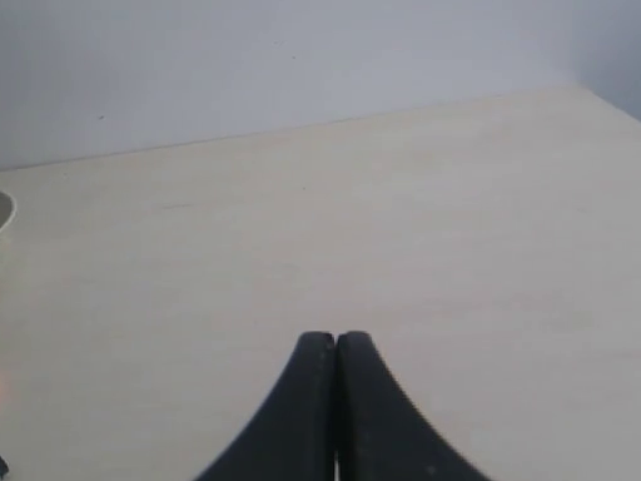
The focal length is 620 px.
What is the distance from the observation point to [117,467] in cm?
33.3

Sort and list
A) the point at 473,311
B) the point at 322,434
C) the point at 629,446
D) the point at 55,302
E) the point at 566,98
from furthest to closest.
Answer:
the point at 566,98 > the point at 55,302 > the point at 473,311 > the point at 629,446 > the point at 322,434

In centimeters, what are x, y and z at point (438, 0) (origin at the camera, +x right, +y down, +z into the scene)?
(12.2, -24.7, 62.3)

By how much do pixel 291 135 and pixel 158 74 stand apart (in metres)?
0.150

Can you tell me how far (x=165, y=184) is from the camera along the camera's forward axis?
0.597m

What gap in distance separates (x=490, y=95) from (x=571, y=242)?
11.54 inches

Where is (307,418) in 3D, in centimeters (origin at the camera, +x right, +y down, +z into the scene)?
(-0.2, 2.4, 8.6)

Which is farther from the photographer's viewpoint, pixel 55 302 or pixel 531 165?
pixel 531 165

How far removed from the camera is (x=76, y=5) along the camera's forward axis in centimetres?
57.5

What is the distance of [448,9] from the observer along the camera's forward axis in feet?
2.068

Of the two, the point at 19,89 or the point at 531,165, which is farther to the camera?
the point at 19,89

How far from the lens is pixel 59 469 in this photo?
336 mm

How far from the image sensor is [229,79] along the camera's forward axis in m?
0.639

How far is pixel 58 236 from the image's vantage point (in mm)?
534

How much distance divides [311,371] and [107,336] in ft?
1.160

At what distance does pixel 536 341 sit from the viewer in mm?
378

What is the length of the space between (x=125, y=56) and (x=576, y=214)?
0.445m

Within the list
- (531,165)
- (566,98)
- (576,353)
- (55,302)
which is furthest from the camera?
(566,98)

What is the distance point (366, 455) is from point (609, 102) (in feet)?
2.485

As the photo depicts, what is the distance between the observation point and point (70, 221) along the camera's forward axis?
0.555m

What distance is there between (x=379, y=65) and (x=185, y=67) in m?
0.204

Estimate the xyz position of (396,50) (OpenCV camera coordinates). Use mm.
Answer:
(81, -203, 648)
